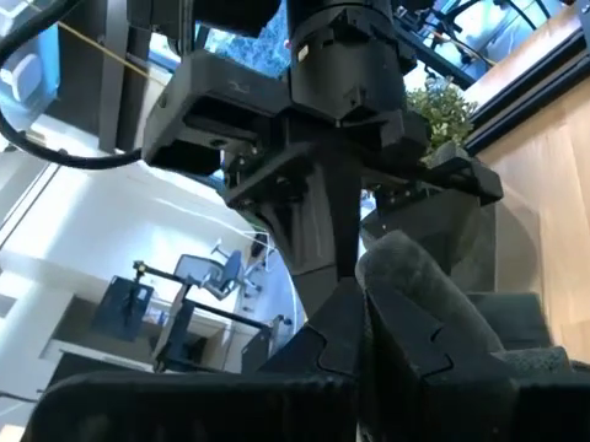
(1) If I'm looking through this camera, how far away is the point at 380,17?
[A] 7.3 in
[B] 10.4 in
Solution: A
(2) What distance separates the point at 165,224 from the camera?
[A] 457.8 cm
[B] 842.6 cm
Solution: A
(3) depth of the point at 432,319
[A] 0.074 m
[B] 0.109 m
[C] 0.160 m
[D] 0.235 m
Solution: A
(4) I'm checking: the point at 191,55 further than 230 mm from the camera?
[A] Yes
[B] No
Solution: B
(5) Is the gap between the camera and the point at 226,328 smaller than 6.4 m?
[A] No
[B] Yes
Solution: B
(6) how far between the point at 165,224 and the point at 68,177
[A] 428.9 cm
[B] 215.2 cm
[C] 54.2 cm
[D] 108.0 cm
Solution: D
